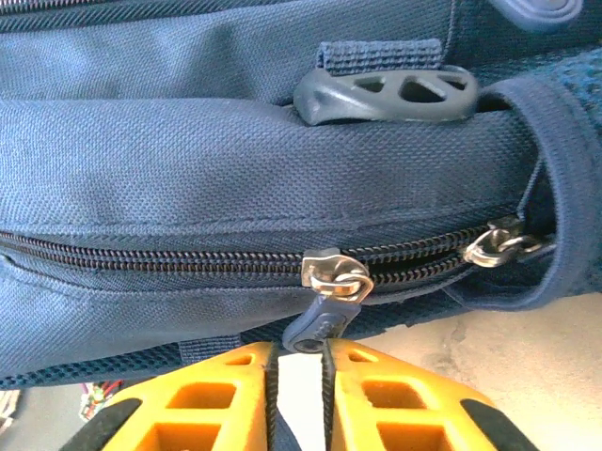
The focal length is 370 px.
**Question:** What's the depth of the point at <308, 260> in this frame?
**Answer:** 92 mm or so.

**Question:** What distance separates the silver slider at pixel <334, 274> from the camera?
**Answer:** The depth is 90 mm.

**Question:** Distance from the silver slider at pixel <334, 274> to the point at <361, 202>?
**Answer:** approx 19 mm

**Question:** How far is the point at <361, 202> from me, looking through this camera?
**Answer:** Looks like 91 mm.

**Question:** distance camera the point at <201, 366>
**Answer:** Close to 75 mm.

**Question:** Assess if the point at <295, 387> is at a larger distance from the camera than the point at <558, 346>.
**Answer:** Yes.

